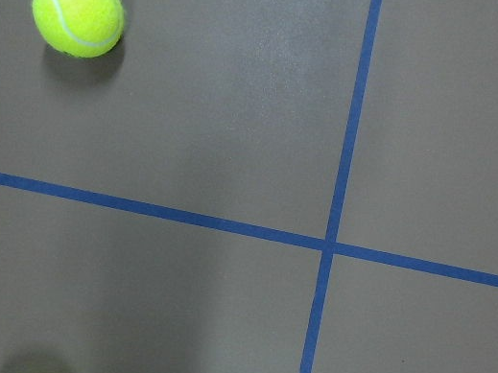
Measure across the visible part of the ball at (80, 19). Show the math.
Real span ≈ 6.6 cm
Opposite edges: (35, 19), (124, 19)
Span in the image = 124 - 35 = 89 px
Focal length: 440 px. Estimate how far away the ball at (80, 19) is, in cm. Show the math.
Depth = focal length · real span / span in the image = 440 · 6.6 / 89 = 32.6 cm
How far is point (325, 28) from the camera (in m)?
0.401
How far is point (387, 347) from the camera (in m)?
0.381
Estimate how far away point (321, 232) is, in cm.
38.6
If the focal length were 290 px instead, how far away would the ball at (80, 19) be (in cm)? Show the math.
Depth = focal length · real span / span in the image = 290 · 6.6 / 89 = 21.5 cm
